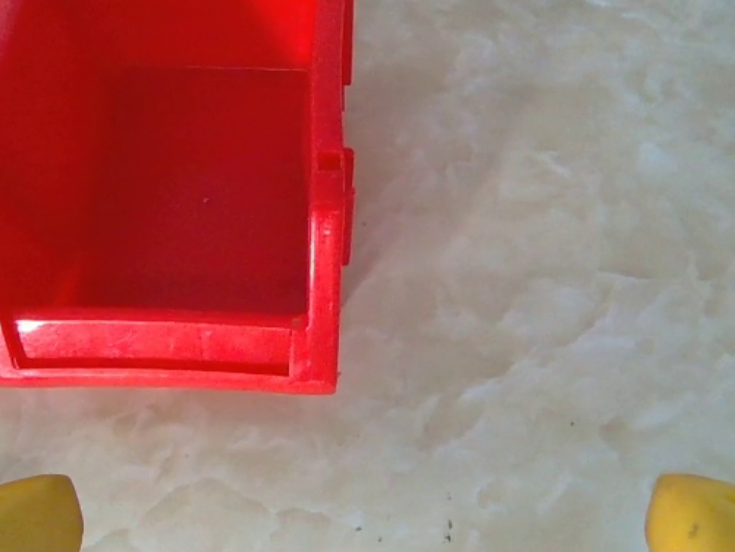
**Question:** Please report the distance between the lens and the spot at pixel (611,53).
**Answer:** Around 310 millimetres.

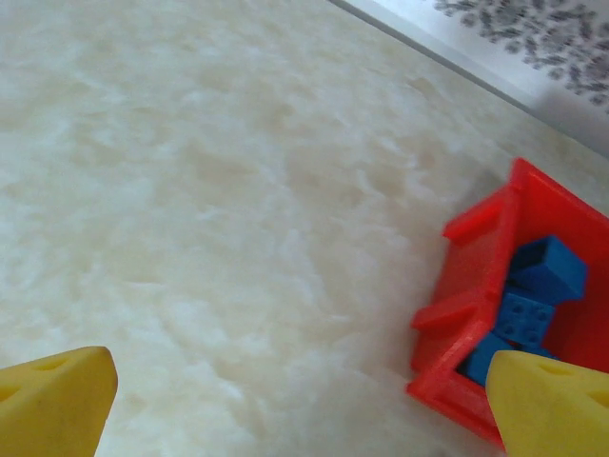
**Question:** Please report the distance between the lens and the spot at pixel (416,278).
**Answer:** Around 297 millimetres.

